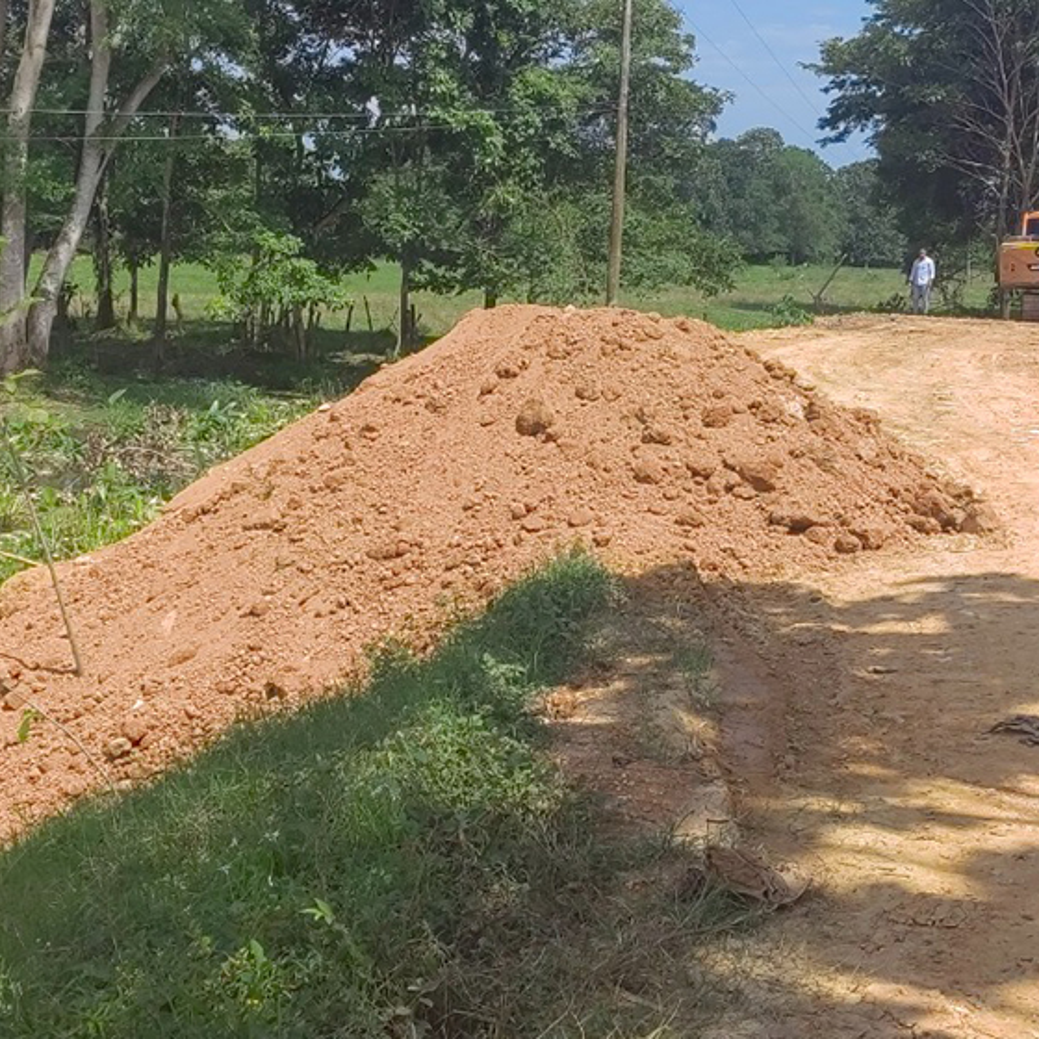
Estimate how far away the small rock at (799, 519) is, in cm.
893.8
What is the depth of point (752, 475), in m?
9.23
